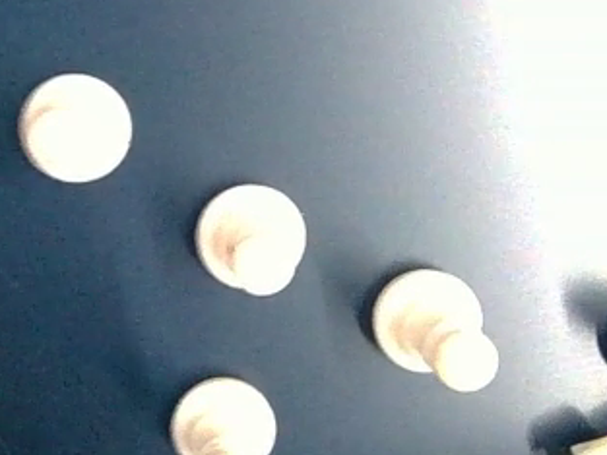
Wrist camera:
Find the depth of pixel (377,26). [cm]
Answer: ~12.7 cm
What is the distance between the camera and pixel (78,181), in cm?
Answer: ~12.5 cm
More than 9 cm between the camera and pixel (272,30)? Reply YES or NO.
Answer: YES
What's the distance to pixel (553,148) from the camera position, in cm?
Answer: ~13.5 cm
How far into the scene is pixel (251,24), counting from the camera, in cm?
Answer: ~12.4 cm
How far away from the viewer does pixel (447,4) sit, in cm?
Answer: ~12.8 cm
